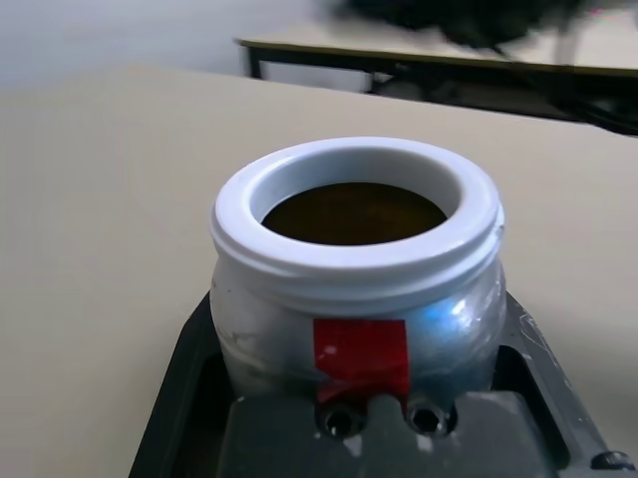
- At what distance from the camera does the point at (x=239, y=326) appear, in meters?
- 0.071 meters.
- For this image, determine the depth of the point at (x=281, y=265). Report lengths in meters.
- 0.062 meters.
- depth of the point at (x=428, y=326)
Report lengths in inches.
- 2.5 inches.
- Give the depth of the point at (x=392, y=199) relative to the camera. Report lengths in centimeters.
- 9.5 centimeters.
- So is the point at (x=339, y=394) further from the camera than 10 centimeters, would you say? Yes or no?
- No.
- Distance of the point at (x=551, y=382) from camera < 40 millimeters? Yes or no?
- No.
